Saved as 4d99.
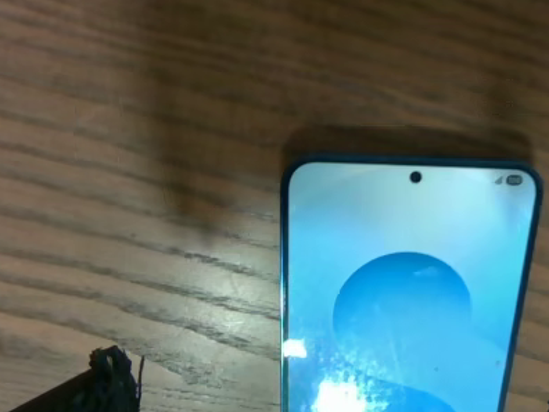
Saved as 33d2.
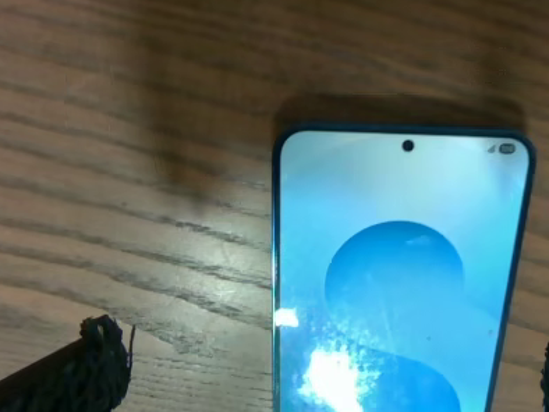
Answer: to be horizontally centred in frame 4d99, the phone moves left.
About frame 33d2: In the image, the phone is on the right.
